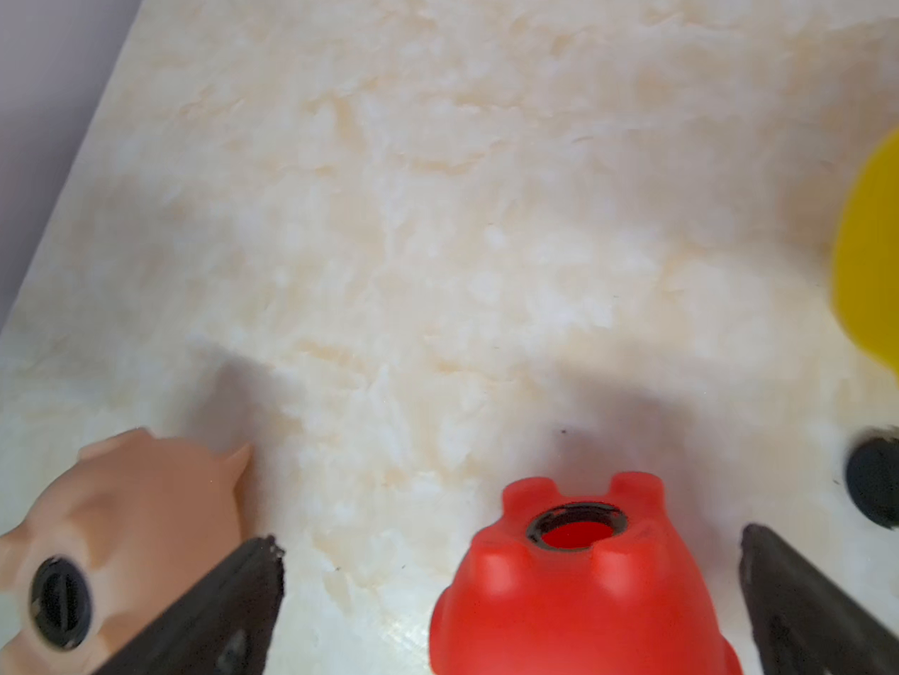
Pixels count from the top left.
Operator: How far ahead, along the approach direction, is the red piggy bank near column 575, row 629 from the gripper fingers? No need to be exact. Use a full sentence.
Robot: Measured along the approach axis, the fingertips are short of the red piggy bank near column 575, row 629 by 3 cm.
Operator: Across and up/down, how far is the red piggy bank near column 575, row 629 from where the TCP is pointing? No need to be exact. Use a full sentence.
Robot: The lateral and vertical move bringing the gripper in line with the red piggy bank near column 575, row 629 is 2 cm to the right and 8 cm down.
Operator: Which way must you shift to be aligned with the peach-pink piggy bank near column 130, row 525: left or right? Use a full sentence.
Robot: The peach-pink piggy bank near column 130, row 525 is positioned to the gripper's left.
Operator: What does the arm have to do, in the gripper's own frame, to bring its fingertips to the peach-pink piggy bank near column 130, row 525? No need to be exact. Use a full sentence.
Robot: The hand-frame displacement from the fingertips to the peach-pink piggy bank near column 130, row 525 is 20 cm to the left, 12 cm down and 11 cm forward.
